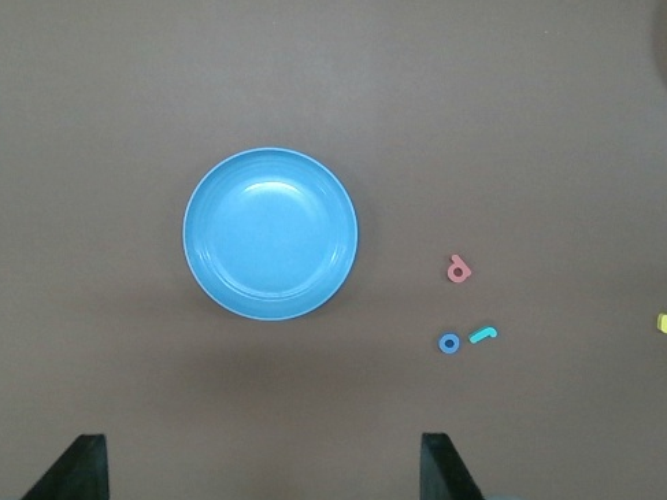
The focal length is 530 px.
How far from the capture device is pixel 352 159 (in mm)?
621

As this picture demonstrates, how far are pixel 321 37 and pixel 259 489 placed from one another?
556mm

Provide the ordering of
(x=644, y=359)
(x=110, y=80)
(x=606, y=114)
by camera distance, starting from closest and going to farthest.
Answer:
(x=110, y=80) < (x=606, y=114) < (x=644, y=359)

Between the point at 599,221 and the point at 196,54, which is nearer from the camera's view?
the point at 196,54

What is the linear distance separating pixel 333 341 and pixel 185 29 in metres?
0.403

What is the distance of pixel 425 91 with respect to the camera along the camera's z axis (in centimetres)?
61.6

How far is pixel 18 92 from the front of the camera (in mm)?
580

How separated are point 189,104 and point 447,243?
34.2 centimetres

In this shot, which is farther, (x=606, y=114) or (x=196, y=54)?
(x=606, y=114)

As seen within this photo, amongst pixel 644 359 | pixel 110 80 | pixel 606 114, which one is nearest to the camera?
pixel 110 80

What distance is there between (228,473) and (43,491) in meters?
0.600

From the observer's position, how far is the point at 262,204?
2.017 feet

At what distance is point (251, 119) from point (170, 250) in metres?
0.180

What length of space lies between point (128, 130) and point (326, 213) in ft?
0.815

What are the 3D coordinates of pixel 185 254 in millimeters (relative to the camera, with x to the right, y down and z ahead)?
(-168, 5, 594)

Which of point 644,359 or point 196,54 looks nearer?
point 196,54

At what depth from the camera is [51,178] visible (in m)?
0.597

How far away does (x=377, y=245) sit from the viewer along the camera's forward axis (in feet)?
2.090

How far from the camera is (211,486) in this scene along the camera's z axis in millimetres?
666

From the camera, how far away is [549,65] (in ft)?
2.042

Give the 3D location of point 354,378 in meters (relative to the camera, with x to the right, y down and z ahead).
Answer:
(0.024, 0.158, 0.659)

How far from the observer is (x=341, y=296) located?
0.643 meters

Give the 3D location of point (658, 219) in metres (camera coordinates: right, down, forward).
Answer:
(0.388, -0.036, 0.658)
